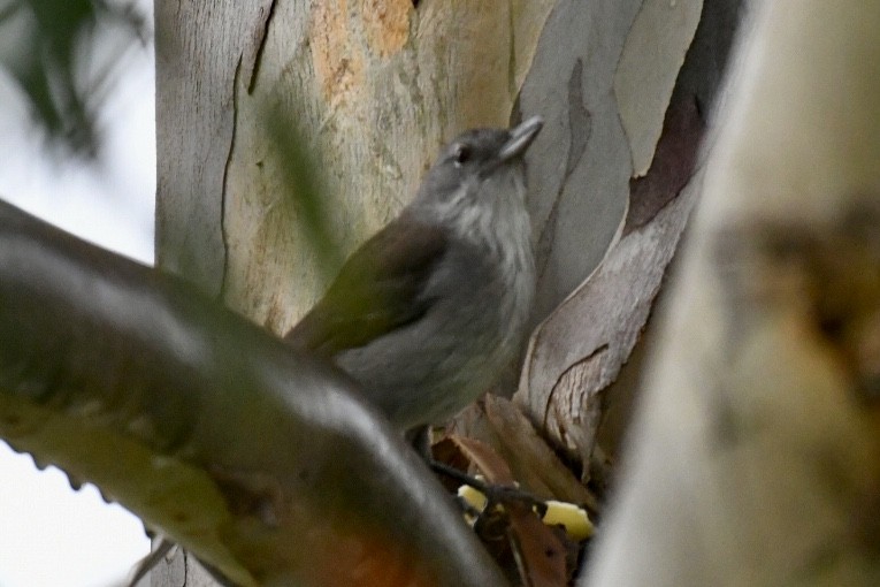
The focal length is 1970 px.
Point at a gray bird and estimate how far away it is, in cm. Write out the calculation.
Position in the image: (436, 287)
Opposite edges: (374, 402), (535, 116)
Apparent size = sqrt((535 - 374)^2 + (402 - 116)^2) = 328 px
Real size: about 12.3 cm
Depth = focal length * real size / apparent size = 1970 * 12.3 / 328 = 73.9 cm
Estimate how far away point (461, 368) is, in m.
0.726
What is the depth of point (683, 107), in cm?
72.9
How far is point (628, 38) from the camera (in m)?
0.754
